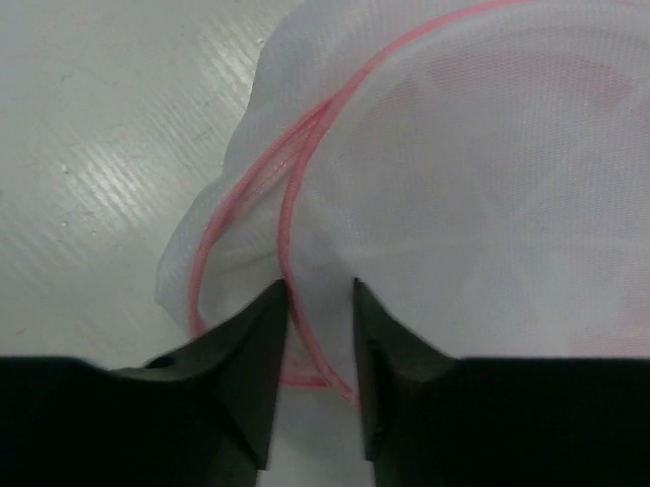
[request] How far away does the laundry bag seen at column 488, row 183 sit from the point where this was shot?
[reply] 15.7 cm
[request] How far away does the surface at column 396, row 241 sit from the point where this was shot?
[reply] 15.6 cm
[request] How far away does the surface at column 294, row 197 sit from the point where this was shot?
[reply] 14.9 cm
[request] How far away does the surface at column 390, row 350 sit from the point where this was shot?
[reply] 8.4 cm
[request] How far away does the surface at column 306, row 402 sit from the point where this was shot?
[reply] 16.2 cm
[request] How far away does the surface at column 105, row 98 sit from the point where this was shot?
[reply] 14.5 cm
